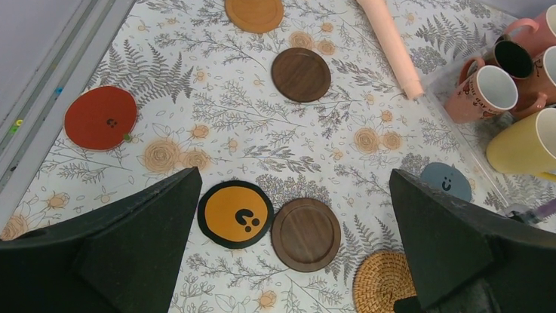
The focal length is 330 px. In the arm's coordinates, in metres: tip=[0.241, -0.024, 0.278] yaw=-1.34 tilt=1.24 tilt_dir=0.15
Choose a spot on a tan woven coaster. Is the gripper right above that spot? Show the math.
Tan woven coaster: at (382, 284)
Where the gripper would land: (244, 226)
Gap right in the picture ≈ 0.177 m
Gap up in the picture ≈ -0.067 m
Picture right, in the arm's axes = (cos(yaw), sin(yaw)) = (cos(-1.34), sin(-1.34)) = (0.229, -0.973)
Picture up, in the arm's axes = (-sin(yaw), cos(yaw)) = (0.973, 0.229)
Move = gap right × picture right + gap up × picture up = 0.177 × (0.229, -0.973) + (-0.067) × (0.973, 0.229) = (-0.025, -0.188) m
New position = tip + move = (0.241, -0.024) + (-0.025, -0.188) = (0.216, -0.212) m
Length of the move = √((-0.025)² + (-0.188)²) = 0.190 m
Lined up (within 0.02 m)? 0.190 ≥ 0.02, so no
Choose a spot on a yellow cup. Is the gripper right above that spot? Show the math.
Yellow cup: at (538, 146)
Where the gripper would land: (244, 226)
Gap right in the picture ≈ 0.367 m
Gap up in the picture ≈ 0.101 m
Picture right, in the arm's axes = (cos(yaw), sin(yaw)) = (cos(-1.34), sin(-1.34)) = (0.229, -0.973)
Picture up, in the arm's axes = (-sin(yaw), cos(yaw)) = (0.973, 0.229)
Move = gap right × picture right + gap up × picture up = 0.367 × (0.229, -0.973) + 0.101 × (0.973, 0.229) = (0.182, -0.334) m
New position = tip + move = (0.241, -0.024) + (0.182, -0.334) = (0.423, -0.358) m
Length of the move = √(0.182² + (-0.334)²) = 0.380 m
Lined up (within 0.02 m)? 0.380 ≥ 0.02, so no
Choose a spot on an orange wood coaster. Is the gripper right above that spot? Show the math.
Orange wood coaster: at (100, 118)
Where the gripper would land: (244, 226)
Gap right in the picture ≈ -0.184 m
Gap up in the picture ≈ 0.123 m
Picture right, in the arm's axes = (cos(yaw), sin(yaw)) = (cos(-1.34), sin(-1.34)) = (0.229, -0.973)
Picture up, in the arm's axes = (-sin(yaw), cos(yaw)) = (0.973, 0.229)
Move = gap right × picture right + gap up × picture up = -0.184 × (0.229, -0.973) + 0.123 × (0.973, 0.229) = (0.078, 0.207) m
New position = tip + move = (0.241, -0.024) + (0.078, 0.207) = (0.319, 0.183) m
Length of the move = √(0.078² + 0.207²) = 0.221 m
Lined up (within 0.02 m)? 0.221 ≥ 0.02, so no
